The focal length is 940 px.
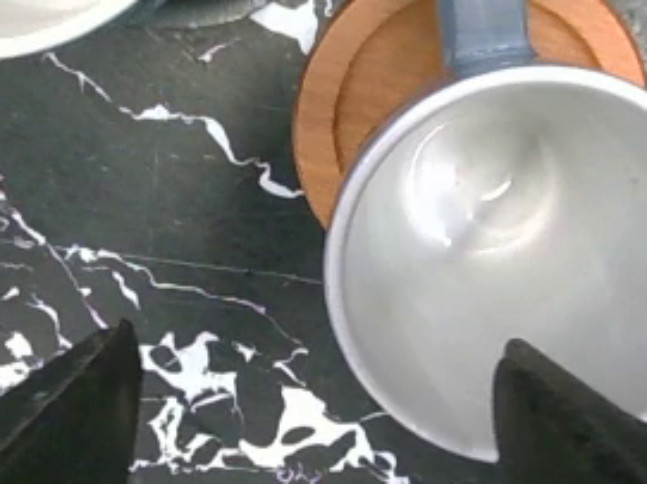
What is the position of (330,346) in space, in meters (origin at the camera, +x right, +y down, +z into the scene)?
(0.002, 0.029, 0.259)

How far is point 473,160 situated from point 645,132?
0.272ft

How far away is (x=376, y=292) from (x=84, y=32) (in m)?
0.075

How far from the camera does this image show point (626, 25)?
233mm

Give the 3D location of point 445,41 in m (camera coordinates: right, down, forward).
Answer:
(0.022, -0.037, 0.173)

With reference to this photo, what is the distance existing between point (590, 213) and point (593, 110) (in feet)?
0.139

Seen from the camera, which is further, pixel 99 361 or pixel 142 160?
pixel 142 160

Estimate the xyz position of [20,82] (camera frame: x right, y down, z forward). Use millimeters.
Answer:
(-79, -42, 243)

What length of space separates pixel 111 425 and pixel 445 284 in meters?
0.113

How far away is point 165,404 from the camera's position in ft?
0.872

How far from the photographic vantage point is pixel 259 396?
0.866ft

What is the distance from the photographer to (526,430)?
11.3 cm

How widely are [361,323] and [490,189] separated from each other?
0.091m

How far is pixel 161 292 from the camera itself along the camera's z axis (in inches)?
10.10

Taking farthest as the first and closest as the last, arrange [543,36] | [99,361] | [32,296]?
[32,296] > [543,36] > [99,361]

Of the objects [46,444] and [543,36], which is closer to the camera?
[46,444]

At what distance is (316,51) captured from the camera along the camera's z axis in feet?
0.758

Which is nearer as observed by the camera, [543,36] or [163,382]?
[543,36]

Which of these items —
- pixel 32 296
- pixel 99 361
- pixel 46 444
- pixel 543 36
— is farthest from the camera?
pixel 32 296

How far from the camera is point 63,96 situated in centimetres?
24.3

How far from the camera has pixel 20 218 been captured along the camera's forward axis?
0.252m

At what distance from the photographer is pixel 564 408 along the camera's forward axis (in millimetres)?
104

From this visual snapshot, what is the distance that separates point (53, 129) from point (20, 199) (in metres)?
0.021
